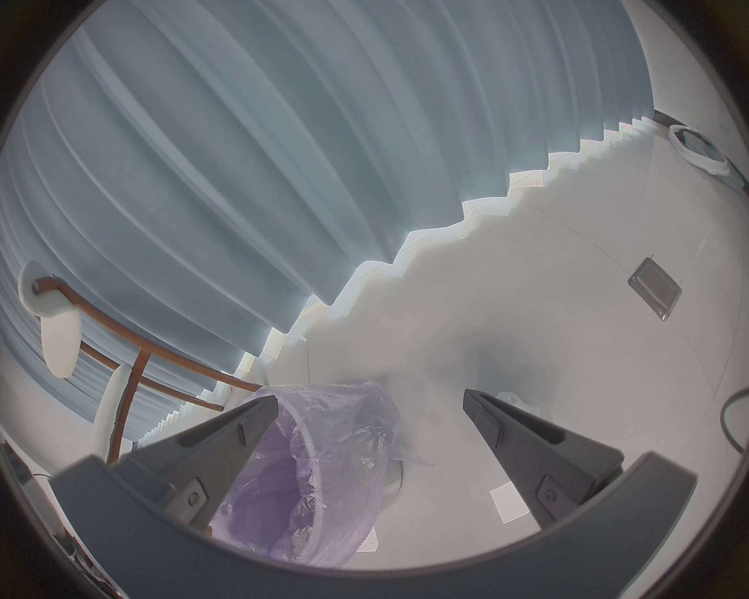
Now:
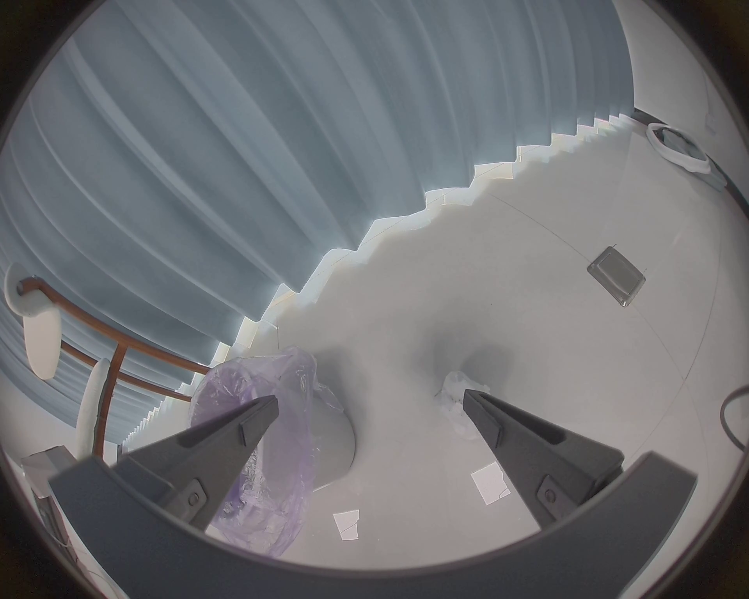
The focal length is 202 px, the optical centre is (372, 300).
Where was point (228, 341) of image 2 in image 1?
[254, 351]
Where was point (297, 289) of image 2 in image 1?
[329, 302]
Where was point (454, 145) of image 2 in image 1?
[489, 154]
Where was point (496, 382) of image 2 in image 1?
[543, 402]
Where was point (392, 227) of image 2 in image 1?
[426, 238]
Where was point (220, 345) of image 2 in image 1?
[245, 355]
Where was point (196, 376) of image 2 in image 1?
[218, 384]
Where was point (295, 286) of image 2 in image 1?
[326, 299]
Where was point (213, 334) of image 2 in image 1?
[238, 344]
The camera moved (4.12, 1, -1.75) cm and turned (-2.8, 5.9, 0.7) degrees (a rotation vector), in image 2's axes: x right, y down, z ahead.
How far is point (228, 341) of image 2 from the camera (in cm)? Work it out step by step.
Same point in image 1: (254, 351)
Lens distortion: too large to triangulate
Estimated depth ≈ 64.5 cm
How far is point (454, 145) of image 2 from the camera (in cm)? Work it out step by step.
Same point in image 1: (489, 154)
Lens distortion: too large to triangulate
Estimated depth ≈ 44.6 cm
